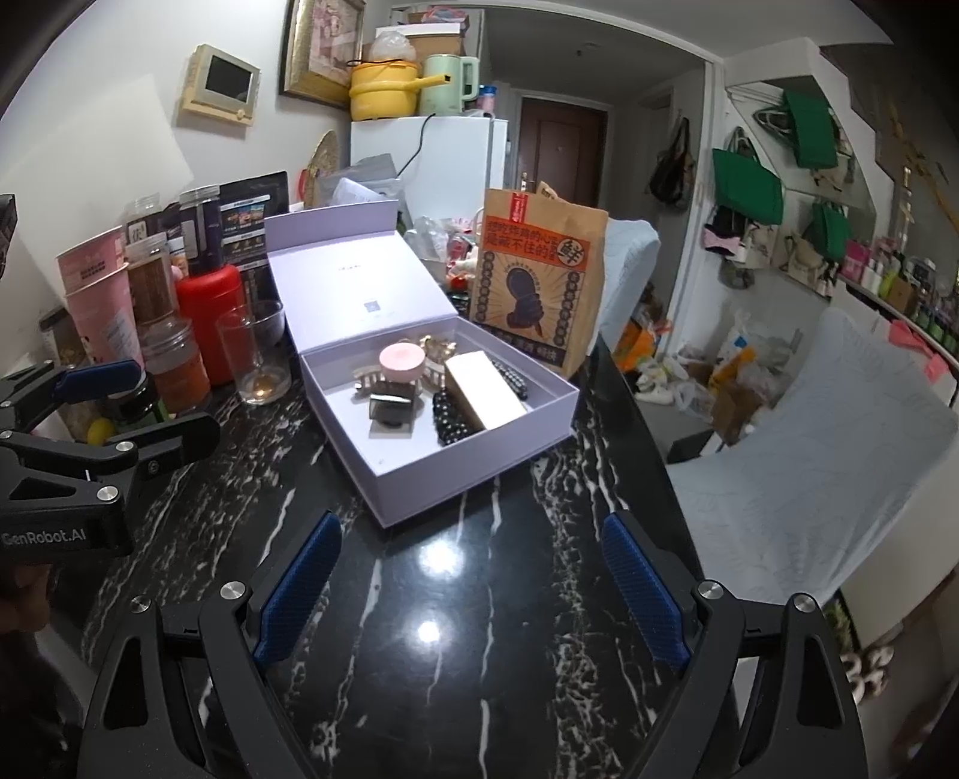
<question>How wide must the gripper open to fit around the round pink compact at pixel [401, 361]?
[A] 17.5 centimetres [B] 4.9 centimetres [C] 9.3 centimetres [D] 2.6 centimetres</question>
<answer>[B] 4.9 centimetres</answer>
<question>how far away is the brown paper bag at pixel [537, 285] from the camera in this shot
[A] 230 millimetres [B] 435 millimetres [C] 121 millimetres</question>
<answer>[B] 435 millimetres</answer>
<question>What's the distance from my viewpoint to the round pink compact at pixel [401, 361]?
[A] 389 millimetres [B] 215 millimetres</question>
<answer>[A] 389 millimetres</answer>
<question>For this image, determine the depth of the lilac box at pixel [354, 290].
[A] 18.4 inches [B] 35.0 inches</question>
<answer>[A] 18.4 inches</answer>
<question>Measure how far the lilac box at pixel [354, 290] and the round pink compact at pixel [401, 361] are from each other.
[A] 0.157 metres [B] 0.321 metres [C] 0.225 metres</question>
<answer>[A] 0.157 metres</answer>
